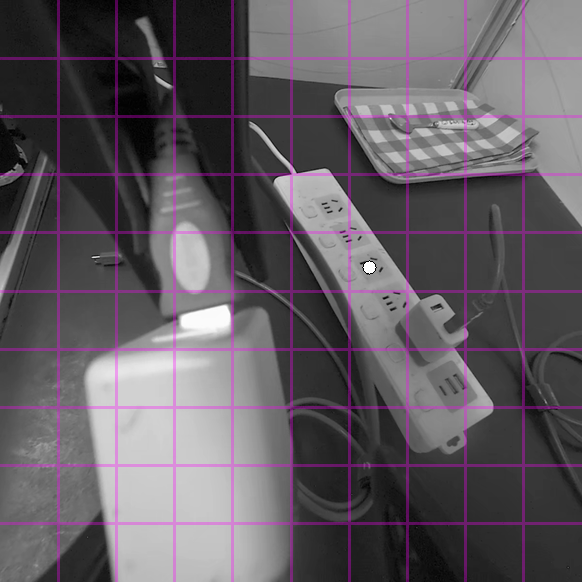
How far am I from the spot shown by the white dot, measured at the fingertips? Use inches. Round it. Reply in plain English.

11 in.

